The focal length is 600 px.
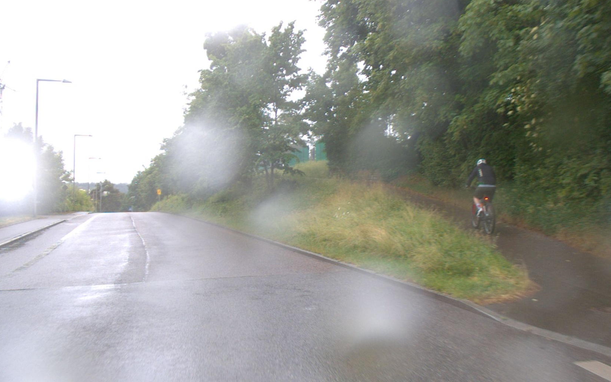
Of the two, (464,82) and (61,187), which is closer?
(464,82)

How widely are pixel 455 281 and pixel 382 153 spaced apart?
22447 mm

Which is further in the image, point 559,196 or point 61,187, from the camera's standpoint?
point 61,187

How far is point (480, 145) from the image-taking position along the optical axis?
64.6 ft

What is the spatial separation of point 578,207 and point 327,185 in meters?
15.5

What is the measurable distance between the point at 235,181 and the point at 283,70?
9759 mm

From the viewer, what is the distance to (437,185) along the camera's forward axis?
2330 centimetres

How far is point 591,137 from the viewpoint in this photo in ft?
40.2

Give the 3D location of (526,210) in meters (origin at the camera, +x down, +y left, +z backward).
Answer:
(0.47, -5.66, -15.19)

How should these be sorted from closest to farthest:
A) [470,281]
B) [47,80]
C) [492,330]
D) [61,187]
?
[492,330]
[470,281]
[47,80]
[61,187]

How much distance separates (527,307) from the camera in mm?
7199

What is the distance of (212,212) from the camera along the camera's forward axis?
122ft

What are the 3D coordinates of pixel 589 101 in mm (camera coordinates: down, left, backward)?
(-1825, -6087, -12687)

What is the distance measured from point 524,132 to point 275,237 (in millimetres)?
7810

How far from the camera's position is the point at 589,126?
43.6 ft

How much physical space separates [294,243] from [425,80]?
7.56 meters

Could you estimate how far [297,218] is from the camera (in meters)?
17.5

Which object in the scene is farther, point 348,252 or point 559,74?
point 348,252

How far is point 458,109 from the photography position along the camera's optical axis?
66.0 feet

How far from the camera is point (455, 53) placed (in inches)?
751

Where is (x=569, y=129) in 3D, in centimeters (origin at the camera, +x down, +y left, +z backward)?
(-142, -634, -1424)

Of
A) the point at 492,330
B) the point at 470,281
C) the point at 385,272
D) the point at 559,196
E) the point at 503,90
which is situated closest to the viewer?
the point at 492,330

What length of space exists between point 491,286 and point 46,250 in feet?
40.3
